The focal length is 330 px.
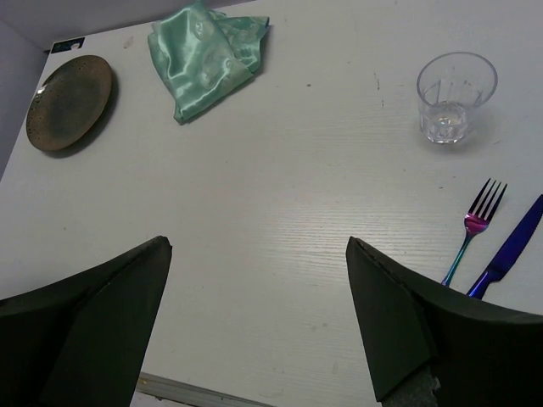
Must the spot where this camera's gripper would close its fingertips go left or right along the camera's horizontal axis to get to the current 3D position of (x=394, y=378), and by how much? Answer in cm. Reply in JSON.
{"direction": "right", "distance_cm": 4.2}

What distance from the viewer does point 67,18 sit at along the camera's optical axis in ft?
2.546

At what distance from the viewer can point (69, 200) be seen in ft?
2.157

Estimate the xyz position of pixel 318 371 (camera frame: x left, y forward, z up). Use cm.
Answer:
(-5.9, 41.4, -20.5)

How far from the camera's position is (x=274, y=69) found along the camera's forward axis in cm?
58.3

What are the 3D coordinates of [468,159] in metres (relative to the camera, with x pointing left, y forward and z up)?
(-0.257, 0.430, 0.064)

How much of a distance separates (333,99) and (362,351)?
368 millimetres

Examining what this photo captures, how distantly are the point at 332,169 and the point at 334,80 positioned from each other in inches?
6.13

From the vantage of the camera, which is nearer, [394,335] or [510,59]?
[394,335]

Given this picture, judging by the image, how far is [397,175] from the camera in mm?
454

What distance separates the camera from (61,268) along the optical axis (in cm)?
61.0

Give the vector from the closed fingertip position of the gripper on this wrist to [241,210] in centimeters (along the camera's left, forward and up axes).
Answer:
(4.1, 36.8, 1.3)

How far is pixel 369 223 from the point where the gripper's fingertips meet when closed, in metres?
0.328

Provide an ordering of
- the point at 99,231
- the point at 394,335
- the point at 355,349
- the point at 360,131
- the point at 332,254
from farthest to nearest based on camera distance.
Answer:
the point at 99,231 → the point at 360,131 → the point at 332,254 → the point at 355,349 → the point at 394,335

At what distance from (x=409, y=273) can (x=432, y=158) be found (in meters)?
0.397

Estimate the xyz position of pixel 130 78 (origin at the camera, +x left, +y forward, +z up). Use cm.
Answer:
(30.4, 70.8, 28.0)

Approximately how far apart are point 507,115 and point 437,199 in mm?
145

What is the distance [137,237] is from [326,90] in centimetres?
40.2

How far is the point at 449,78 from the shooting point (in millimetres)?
415

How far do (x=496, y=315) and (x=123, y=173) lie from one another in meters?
0.655

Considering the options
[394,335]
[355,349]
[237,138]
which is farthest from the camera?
[237,138]

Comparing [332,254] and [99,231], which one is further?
[99,231]

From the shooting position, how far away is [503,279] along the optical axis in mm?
377

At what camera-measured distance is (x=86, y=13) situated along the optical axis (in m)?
0.756

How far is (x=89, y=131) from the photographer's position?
69.9cm

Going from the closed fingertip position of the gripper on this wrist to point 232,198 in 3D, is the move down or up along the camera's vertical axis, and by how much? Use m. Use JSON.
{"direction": "up", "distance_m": 0.032}

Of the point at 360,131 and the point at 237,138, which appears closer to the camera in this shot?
the point at 360,131
